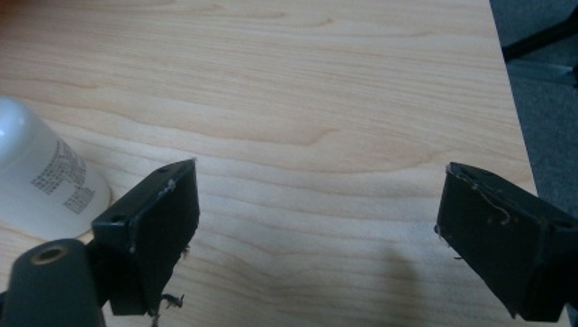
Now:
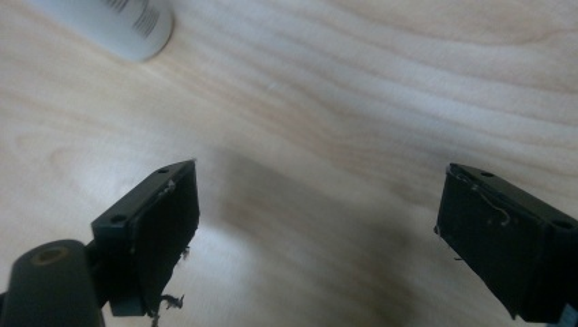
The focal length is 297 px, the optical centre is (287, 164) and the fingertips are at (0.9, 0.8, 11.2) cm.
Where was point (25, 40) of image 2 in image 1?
out of view
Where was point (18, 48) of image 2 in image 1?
out of view
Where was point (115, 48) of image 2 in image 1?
[46, 227]
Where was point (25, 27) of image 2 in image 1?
out of view
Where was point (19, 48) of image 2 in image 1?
out of view
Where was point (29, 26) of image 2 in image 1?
out of view
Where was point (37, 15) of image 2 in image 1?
out of view
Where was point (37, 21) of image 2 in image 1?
out of view
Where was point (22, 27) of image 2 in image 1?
out of view
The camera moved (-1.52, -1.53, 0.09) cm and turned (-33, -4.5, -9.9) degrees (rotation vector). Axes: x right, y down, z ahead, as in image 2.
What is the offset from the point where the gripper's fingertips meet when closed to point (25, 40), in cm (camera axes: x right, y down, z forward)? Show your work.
Same point in image 1: out of view, so can't triangulate
Depth by eye ≈ 11.8 cm
Right of the camera = (x − centre x) × depth ÷ focal length = (25 − 287) × 11.8 ÷ 297 = -10.4 cm
Down from the camera = (y − centre y) × depth ÷ focal length = (40 − 164) × 11.8 ÷ 297 = -4.9 cm
Offset = (right, down, depth) − fingertips = (-10.4, -4.9, 11.8) − (0.9, 0.8, 11.2) = (-11.3, -5.7, 0.6) cm
Would closing now pinch that exact spot? no
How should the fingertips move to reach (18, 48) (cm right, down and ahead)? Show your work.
Same point in image 1: out of view, so can't triangulate
Depth by eye ≈ 11.8 cm
Right of the camera = (x − centre x) × depth ÷ focal length = (18 − 287) × 11.8 ÷ 297 = -10.7 cm
Down from the camera = (y − centre y) × depth ÷ focal length = (48 − 164) × 11.8 ÷ 297 = -4.6 cm
Offset = (right, down, depth) − fingertips = (-10.7, -4.6, 11.8) − (0.9, 0.8, 11.2) = (-11.6, -5.4, 0.6) cm
Would closing now pinch that exact spot? no
